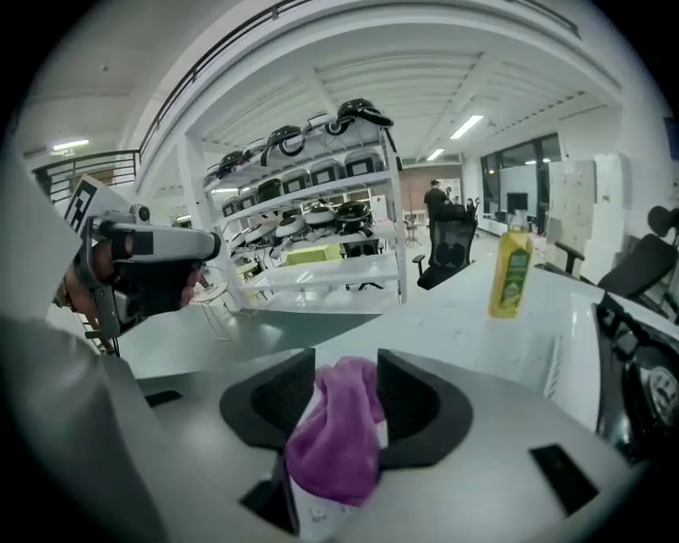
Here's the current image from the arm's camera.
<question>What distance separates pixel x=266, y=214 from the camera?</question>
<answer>Roughly 1.91 m.</answer>
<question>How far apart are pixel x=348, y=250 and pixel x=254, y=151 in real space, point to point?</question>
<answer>Roughly 1.50 m.</answer>
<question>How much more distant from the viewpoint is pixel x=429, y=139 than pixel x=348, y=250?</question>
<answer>Roughly 1.08 m.</answer>
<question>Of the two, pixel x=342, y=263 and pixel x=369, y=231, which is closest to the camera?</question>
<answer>Pixel x=369, y=231.</answer>
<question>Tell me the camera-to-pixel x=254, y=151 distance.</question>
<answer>Roughly 1.10 m.</answer>
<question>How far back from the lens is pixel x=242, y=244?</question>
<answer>Roughly 1.64 m.</answer>
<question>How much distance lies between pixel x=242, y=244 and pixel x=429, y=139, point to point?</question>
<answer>Roughly 4.82 m.</answer>
